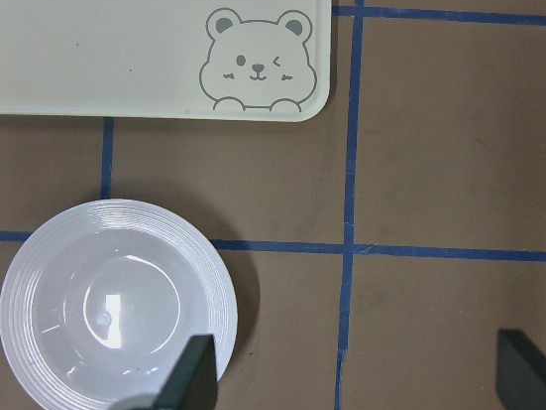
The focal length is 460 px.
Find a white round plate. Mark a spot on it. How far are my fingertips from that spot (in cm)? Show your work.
Where the fingertips would meet: at (353, 342), depth: about 16.0 cm
White round plate: at (109, 290), depth: about 46.0 cm
Forward = object depth - fingertip depth = 46.0 - 16.0 = 30.0 cm
Right of the fingertips: about -22.1 cm
Down from the fingertips: about 5.7 cm
Distance = sqrt(forward^2 + right^2 + down^2) = sqrt(30.0^2 + (-22.1)^2 + 5.7^2) = 37.7 cm
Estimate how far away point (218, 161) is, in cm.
46.5
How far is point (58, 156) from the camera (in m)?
0.463
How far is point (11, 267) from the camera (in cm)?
43.2
